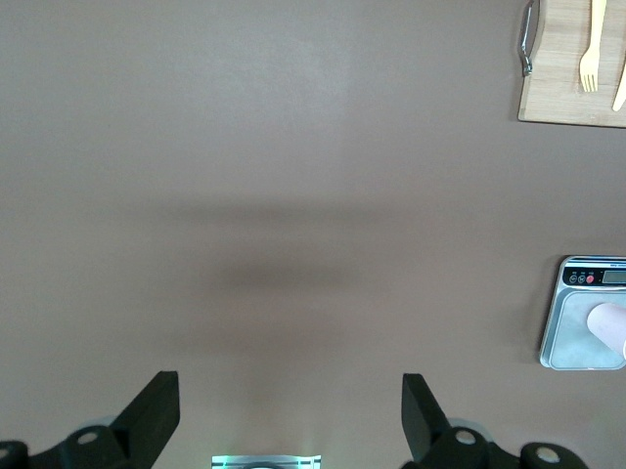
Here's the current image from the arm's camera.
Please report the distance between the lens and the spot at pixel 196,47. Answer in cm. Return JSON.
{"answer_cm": 48.8}
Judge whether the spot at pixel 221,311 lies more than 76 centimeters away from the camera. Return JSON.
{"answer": false}
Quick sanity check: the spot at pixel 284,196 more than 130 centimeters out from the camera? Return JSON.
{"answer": false}
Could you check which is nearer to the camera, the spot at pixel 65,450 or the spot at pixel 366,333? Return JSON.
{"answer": "spot at pixel 65,450"}
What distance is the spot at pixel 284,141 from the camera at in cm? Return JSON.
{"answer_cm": 52.9}
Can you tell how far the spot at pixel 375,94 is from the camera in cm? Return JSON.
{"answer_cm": 52.3}
